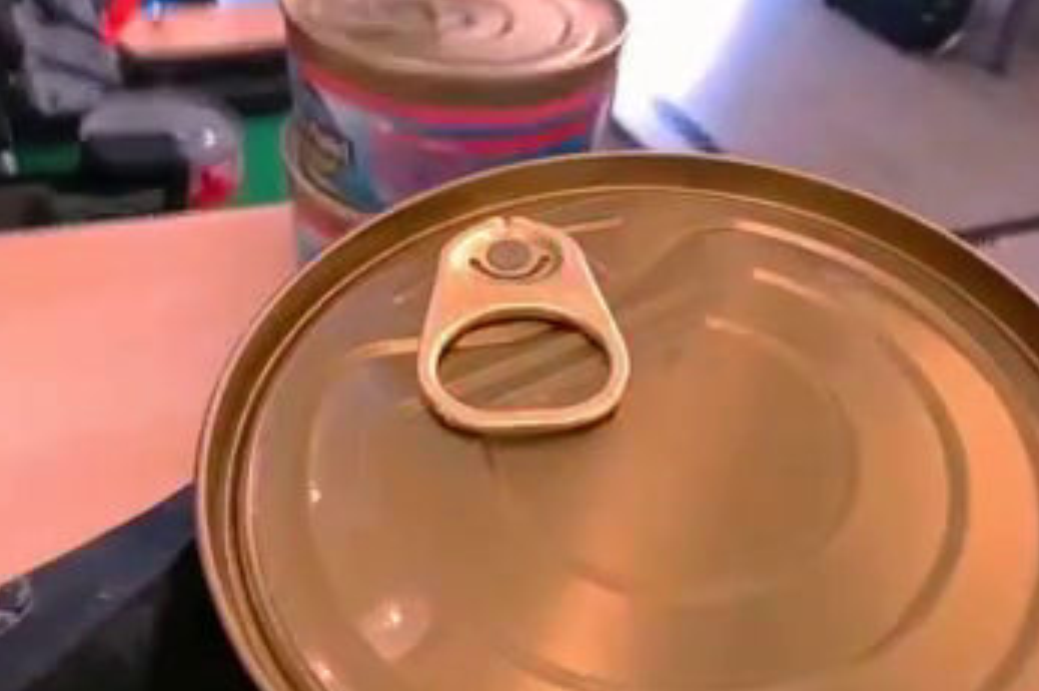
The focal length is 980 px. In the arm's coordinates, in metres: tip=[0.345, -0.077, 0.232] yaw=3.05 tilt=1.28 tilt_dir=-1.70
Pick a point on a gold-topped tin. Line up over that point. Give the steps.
Gold-topped tin: at (674, 512)
Where the gripper would land: (678, 513)
Offset right in the image ≈ -0.005 m
Offset up in the image ≈ -0.015 m
Image right, in the arm's axes = (cos(yaw), sin(yaw)) = (cos(3.05), sin(3.05)) = (-0.996, 0.091)
Image up, in the arm's axes = (-sin(yaw), cos(yaw)) = (-0.091, -0.996)
Move = offset right × image right + offset up × image up = -0.005 × (-0.996, 0.091) + (-0.015) × (-0.091, -0.996) = (0.006, 0.014) m
Target = tip + move = (0.345, -0.077) + (0.006, 0.014) = (0.351, -0.063) m
Distance to move = √(0.006² + 0.014²) = 0.015 m
Already lined up (within 0.02 m)? 0.015 < 0.02, so yes
